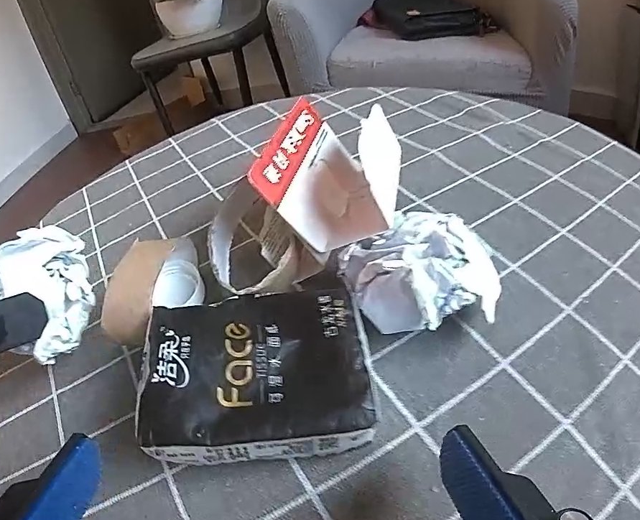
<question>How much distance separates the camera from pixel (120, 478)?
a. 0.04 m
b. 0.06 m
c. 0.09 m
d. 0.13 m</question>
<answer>d.</answer>
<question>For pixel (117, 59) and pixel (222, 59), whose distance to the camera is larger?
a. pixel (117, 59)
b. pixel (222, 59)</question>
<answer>a.</answer>
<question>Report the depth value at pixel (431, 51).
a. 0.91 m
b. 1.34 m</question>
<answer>a.</answer>
